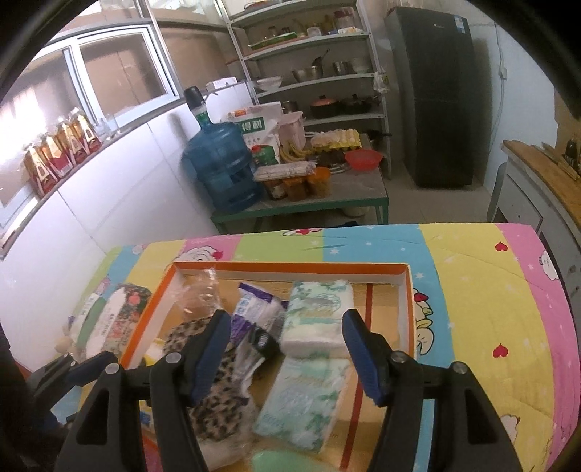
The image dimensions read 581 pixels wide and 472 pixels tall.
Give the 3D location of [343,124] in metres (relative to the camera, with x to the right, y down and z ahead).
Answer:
(0.462, -1.068, 1.585)

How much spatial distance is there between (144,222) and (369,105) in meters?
1.718

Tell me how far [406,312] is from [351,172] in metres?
0.903

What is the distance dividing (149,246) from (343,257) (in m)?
0.405

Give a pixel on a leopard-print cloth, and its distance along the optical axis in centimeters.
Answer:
[214,403], 12.8 centimeters

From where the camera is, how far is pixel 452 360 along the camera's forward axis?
0.138 meters

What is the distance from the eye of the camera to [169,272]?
283 mm

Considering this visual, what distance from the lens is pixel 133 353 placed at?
0.209 meters

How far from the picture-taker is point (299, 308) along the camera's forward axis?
0.583 feet

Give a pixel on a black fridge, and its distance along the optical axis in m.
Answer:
[432, 98], 1.003 m

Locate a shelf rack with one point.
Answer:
(326, 80)

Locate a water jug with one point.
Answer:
(222, 167)

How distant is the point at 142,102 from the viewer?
675mm

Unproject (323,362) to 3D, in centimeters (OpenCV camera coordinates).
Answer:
(2.6, 8.0, 14.9)

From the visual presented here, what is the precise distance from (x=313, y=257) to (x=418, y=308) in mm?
138

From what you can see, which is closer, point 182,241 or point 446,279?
point 446,279

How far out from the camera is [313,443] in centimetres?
10.5

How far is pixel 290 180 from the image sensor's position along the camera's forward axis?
86.5cm

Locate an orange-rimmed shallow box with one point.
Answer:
(287, 267)

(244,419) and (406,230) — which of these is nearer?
(244,419)

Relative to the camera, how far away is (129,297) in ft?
0.765

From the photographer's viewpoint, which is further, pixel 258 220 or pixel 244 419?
pixel 258 220

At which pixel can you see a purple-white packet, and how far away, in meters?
[254,309], 0.202 meters
